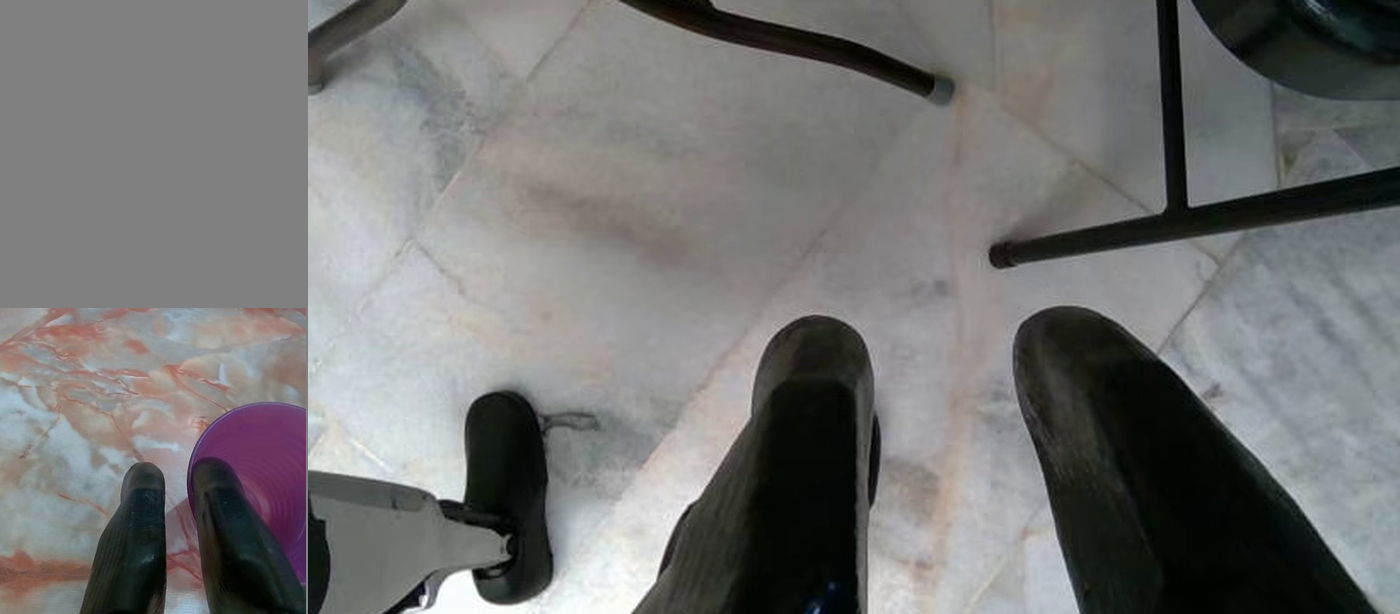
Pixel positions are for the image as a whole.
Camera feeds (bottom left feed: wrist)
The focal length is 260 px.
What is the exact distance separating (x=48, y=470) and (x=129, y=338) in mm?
168

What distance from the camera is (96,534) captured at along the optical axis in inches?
6.52

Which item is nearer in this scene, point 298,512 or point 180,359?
point 298,512

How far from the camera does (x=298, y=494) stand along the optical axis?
0.134 meters

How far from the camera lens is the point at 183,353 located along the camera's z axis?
27.2 cm

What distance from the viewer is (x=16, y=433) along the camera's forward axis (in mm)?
196

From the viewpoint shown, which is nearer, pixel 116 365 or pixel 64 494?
pixel 64 494

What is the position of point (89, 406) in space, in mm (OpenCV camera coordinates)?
(-53, -45, 218)

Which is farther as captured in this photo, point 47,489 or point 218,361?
point 218,361

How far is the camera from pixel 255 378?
26.7 cm

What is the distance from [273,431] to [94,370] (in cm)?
17.6

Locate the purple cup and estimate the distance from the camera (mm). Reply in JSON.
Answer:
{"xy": [285, 493], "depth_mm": 141}

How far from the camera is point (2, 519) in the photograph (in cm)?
16.3

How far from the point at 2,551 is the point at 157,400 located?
16.2 cm

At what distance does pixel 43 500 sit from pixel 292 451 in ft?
0.501

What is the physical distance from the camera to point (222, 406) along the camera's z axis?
24.0 cm

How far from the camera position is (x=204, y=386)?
25.1cm

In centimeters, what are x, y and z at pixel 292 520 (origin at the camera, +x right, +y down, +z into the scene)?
(7.4, 3.1, 13.5)
